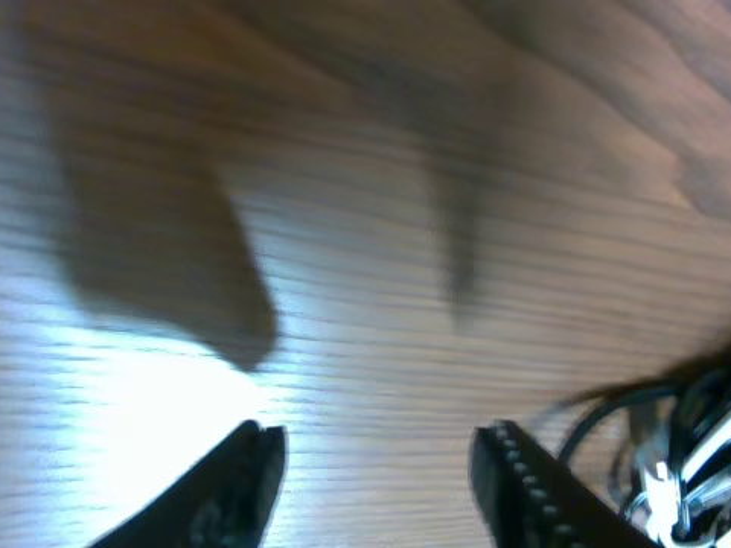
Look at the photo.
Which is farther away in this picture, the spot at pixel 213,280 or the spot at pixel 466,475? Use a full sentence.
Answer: In terms of distance to the camera, between the spot at pixel 213,280 and the spot at pixel 466,475 the larger belongs to the spot at pixel 466,475.
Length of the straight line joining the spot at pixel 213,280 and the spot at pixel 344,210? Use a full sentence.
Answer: The vector from the spot at pixel 213,280 to the spot at pixel 344,210 has a length of 2.8 centimetres.
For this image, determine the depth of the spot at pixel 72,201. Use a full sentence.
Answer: The spot at pixel 72,201 sits 8.2 centimetres from the camera.
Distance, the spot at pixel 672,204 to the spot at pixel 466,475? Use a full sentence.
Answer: Taking depth into account, the spot at pixel 672,204 and the spot at pixel 466,475 are 9.5 centimetres apart.
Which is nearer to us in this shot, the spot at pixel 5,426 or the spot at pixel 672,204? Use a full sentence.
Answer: In this photo, of the spot at pixel 5,426 and the spot at pixel 672,204, the one closer to the camera is the spot at pixel 5,426.
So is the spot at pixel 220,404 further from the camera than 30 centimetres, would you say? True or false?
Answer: false
